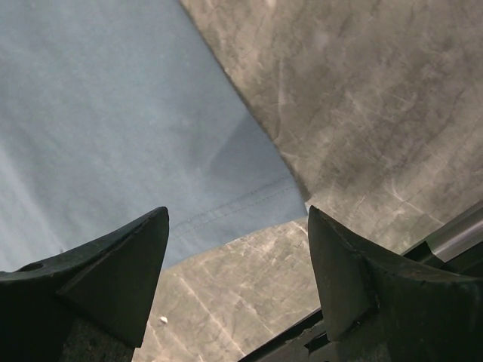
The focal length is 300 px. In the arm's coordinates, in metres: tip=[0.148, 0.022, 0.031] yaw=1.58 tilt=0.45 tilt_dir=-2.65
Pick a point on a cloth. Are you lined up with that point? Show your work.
Cloth: pixel (124, 121)
Where the gripper would land: (248, 189)
Error right in the image: about -0.073 m
Error up in the image: about 0.037 m
Image right, in the arm's axes = (cos(yaw), sin(yaw)) = (cos(1.58), sin(1.58)) = (-0.009, 1.000)
Image up, in the arm's axes = (-sin(yaw), cos(yaw)) = (-1.000, -0.009)
Move = error right * image right + error up * image up = -0.073 * (-0.009, 1.000) + 0.037 * (-1.000, -0.009) = (-0.036, -0.073) m
Goal = tip + move = (0.148, 0.022) + (-0.036, -0.073) = (0.112, -0.051) m
Distance to move = sqrt((-0.036)^2 + (-0.073)^2) = 0.081 m
Lined up (within 0.02 m)? 0.081 >= 0.02, so no
